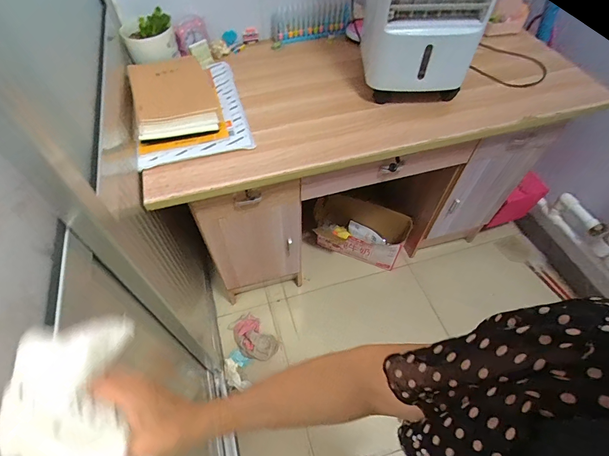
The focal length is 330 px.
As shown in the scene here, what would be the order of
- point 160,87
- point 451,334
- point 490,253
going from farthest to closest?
point 490,253, point 451,334, point 160,87

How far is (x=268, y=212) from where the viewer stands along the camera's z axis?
922 mm

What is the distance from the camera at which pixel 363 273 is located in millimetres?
1439

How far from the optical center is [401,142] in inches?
36.30

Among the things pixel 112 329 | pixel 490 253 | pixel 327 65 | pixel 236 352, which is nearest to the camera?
pixel 112 329

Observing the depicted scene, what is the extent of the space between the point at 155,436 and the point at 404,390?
9.62 inches

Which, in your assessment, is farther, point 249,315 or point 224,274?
point 249,315

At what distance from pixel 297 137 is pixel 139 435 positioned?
2.382ft

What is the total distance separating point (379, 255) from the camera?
136.0 cm

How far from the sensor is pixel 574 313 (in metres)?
0.196

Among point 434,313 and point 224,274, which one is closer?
point 224,274

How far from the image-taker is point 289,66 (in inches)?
43.27

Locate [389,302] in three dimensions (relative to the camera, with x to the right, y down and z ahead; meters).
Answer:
(0.357, 0.317, 1.414)

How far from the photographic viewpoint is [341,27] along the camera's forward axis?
3.552ft

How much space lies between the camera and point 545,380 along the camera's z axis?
0.175 metres

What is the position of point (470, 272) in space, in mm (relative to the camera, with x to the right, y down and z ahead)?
(673, 183, 1391)

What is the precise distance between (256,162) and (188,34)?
50.4cm

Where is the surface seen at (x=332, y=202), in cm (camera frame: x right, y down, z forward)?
(11.6, -10.4, 140.5)

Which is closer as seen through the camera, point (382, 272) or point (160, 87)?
point (160, 87)

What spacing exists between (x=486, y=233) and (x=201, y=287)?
1218 mm

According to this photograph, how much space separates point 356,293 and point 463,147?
0.735 metres

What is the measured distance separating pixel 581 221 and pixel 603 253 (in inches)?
7.64

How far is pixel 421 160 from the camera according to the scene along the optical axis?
885 millimetres
